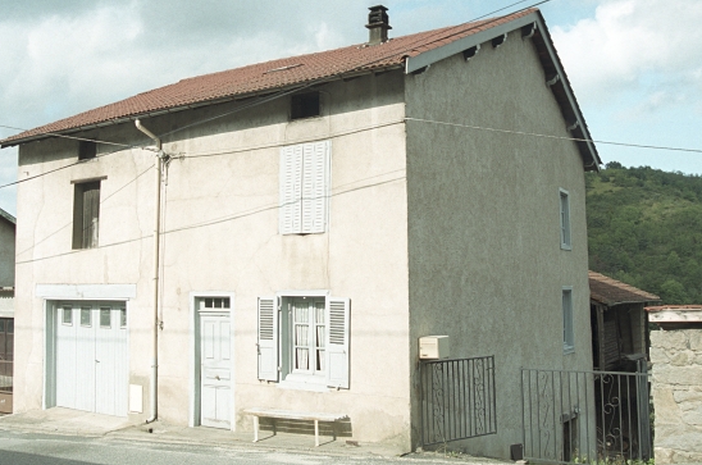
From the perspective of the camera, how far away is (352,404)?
36.6 feet

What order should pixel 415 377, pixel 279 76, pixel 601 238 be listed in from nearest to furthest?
1. pixel 415 377
2. pixel 279 76
3. pixel 601 238

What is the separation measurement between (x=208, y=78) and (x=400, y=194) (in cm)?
889

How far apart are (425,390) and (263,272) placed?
322 centimetres

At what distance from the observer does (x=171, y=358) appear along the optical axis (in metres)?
13.2

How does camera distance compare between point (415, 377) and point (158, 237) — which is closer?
point (415, 377)

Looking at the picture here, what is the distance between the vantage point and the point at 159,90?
18.2m

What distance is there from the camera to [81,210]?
1531 cm

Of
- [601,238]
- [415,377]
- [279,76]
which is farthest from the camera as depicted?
[601,238]

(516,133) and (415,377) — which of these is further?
(516,133)

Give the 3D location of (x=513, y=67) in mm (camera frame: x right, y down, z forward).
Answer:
(3193, -3269, 15131)

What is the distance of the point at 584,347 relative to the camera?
18750 millimetres

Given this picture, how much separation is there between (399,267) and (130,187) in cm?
608

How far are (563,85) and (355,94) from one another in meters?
7.70

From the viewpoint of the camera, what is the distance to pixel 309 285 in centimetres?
1172

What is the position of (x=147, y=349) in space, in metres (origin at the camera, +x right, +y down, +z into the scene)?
(-3.66, 2.10, 13.51)

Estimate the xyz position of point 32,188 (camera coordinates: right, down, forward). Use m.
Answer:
(-6.86, -0.94, 15.97)

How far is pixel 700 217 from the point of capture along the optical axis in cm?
4558

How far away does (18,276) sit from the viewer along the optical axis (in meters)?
16.0

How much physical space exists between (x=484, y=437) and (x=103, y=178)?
8.59m

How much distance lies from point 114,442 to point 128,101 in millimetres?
7952

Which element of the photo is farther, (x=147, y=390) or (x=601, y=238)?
(x=601, y=238)

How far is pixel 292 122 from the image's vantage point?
12159 mm
